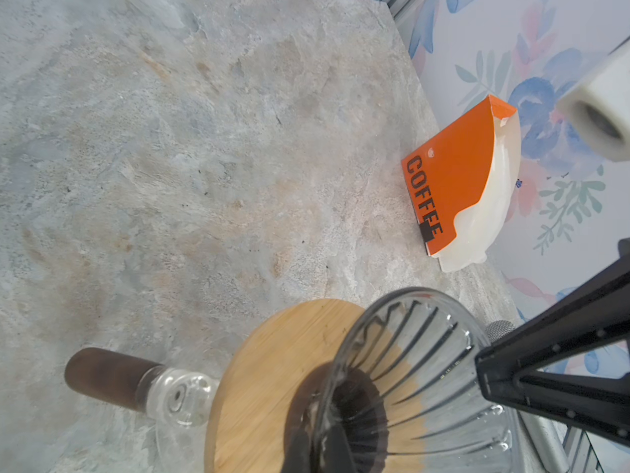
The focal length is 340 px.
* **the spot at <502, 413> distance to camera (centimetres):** 15
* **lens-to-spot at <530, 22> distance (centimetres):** 47
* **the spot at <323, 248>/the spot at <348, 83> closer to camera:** spot at <323, 248>
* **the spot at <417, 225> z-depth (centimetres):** 44
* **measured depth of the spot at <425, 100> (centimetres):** 54
